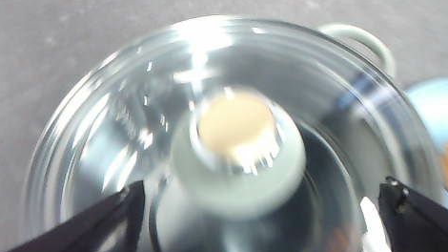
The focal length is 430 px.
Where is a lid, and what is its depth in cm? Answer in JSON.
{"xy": [262, 134], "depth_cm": 21.3}
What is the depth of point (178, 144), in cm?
23.6
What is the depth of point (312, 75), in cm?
32.3
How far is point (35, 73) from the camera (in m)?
0.453
